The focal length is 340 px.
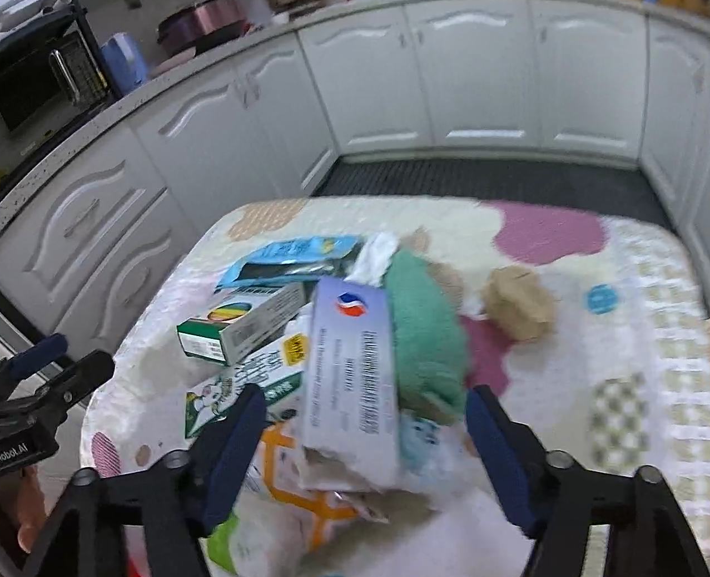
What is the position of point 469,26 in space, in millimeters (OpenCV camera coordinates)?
(405, -946, 915)

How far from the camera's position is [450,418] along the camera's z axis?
0.528ft

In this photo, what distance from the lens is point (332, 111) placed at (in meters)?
1.38

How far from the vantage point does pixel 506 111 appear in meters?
1.13

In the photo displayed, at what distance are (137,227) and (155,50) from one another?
865 mm

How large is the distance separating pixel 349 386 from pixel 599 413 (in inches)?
6.25

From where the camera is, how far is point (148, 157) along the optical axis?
667 mm

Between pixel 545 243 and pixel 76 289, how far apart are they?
792 millimetres

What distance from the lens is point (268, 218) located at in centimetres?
42.1

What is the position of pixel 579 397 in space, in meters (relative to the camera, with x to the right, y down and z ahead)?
(0.143, 0.068, 0.177)

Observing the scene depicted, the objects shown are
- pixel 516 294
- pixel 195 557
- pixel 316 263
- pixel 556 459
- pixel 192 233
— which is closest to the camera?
pixel 195 557

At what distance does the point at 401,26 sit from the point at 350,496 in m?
1.38

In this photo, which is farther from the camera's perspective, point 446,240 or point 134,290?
point 134,290

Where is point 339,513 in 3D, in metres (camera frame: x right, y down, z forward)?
(-0.008, 0.113, 0.145)

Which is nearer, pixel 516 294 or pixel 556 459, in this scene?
pixel 556 459

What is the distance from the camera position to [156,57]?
931mm

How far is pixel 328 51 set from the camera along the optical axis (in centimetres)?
115.1

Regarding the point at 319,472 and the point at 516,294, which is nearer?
the point at 319,472

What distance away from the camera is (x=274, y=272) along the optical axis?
10.69 inches

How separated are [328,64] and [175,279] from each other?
1223 millimetres

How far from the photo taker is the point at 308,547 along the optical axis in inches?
5.58

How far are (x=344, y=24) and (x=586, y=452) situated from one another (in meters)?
1.45

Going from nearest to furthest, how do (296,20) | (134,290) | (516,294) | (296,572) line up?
(296,572) → (516,294) → (134,290) → (296,20)
